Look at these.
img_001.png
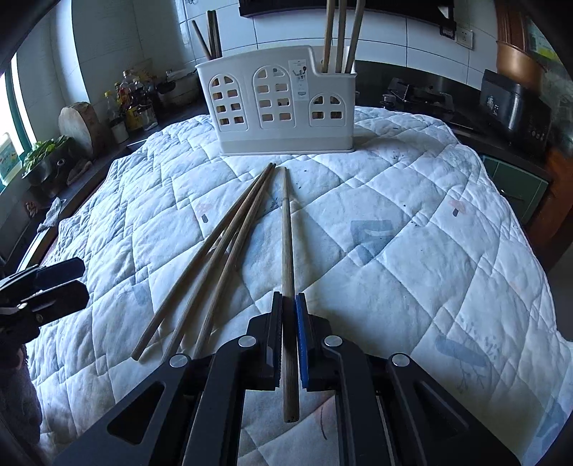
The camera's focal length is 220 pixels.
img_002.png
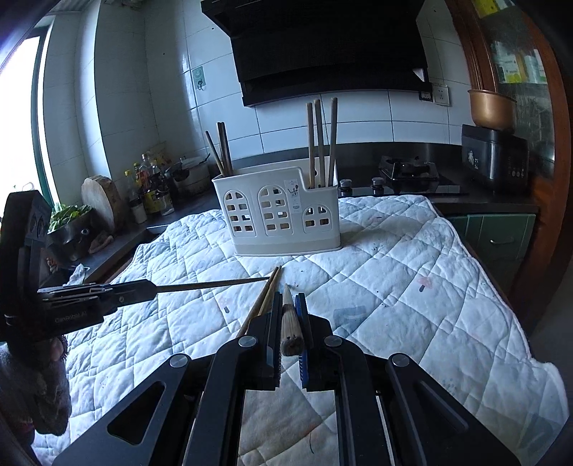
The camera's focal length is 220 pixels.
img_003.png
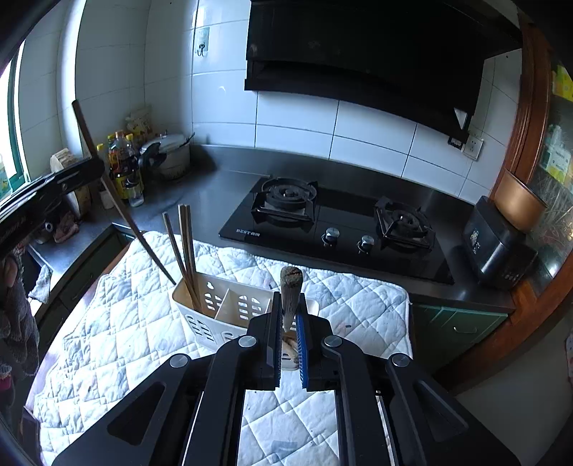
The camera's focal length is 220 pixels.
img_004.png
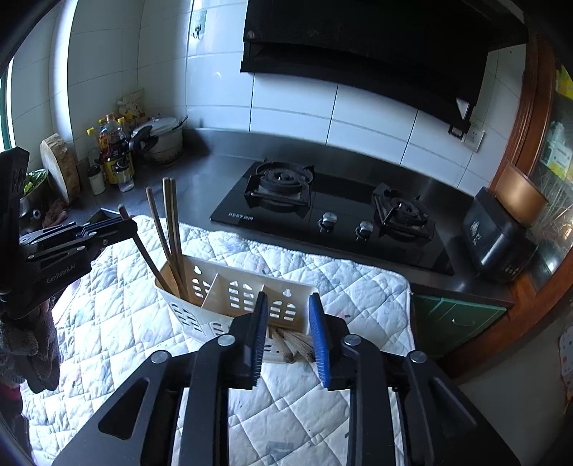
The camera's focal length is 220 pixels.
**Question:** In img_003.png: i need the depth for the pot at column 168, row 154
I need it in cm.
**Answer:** 78.3

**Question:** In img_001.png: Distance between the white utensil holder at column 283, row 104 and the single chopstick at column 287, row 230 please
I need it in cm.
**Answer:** 16.3

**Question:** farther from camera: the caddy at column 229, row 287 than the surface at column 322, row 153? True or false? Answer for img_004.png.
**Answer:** false

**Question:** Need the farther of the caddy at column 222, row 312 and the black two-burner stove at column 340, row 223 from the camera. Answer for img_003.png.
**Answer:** black two-burner stove

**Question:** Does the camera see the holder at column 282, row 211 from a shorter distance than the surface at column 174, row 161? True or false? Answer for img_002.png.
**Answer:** true

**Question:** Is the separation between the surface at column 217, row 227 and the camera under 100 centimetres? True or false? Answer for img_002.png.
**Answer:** true

